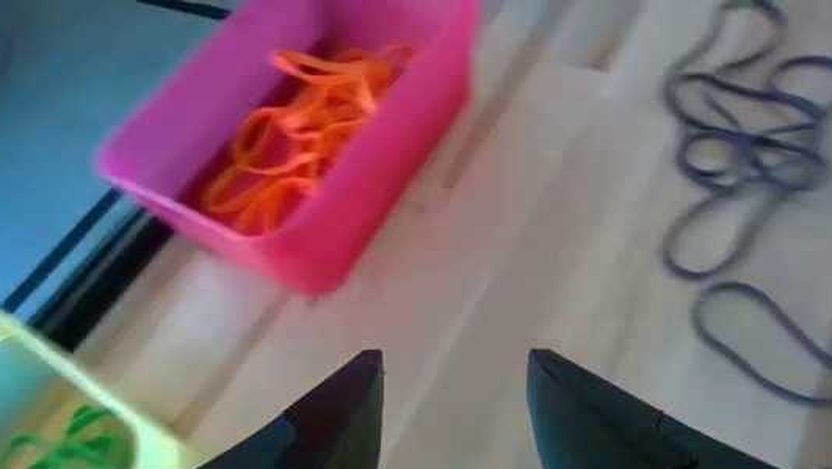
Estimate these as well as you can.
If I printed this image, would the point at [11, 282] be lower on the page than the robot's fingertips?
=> no
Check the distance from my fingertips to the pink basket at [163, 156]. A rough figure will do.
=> 0.24 m
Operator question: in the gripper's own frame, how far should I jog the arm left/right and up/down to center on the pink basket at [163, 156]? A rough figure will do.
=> 0.15 m left, 0.03 m up
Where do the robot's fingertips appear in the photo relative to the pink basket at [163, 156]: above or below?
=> below
